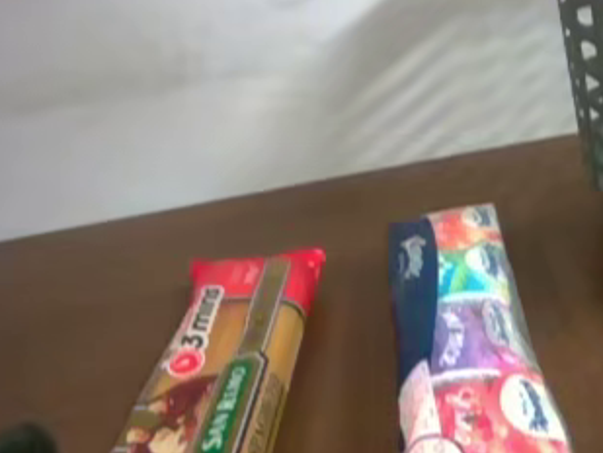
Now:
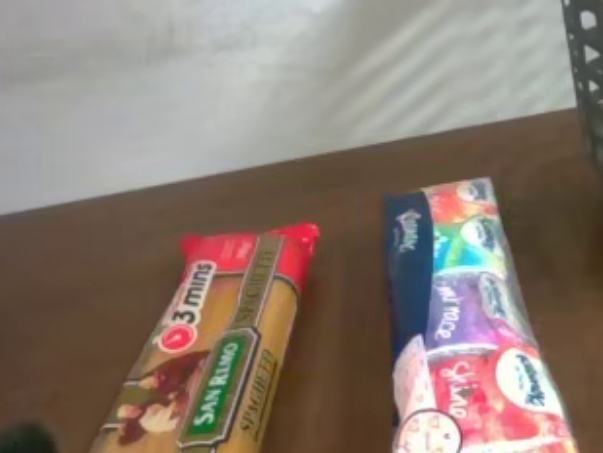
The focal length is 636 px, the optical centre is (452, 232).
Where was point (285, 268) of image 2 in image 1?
[292, 293]
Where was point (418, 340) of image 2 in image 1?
[423, 366]
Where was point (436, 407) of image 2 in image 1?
[441, 432]
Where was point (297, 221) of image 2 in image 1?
[303, 246]
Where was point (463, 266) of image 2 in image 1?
[467, 292]
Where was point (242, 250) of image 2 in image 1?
[250, 275]
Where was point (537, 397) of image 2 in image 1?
[540, 423]
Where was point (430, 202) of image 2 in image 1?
[434, 228]
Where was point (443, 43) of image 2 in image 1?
[447, 71]
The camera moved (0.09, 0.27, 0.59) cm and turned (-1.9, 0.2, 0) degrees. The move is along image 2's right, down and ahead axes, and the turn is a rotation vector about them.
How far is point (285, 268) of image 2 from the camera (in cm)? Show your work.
Same point in image 1: (292, 293)
Lens distortion: small
Corrected for the turn = (292, 293) rotated by (1.9, -0.2, 0) degrees = (290, 272)
Parallax in x = 290 - 285 = 5 px, too small to triangulate
Depth ≈ 39.7 cm
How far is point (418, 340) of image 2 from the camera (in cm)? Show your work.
Same point in image 1: (423, 366)
Lens distortion: small
Corrected for the turn = (423, 366) rotated by (1.9, -0.2, 0) degrees = (421, 344)
Parallax in y = 344 - 340 = 4 px, too small to triangulate
Depth ≈ 28.3 cm
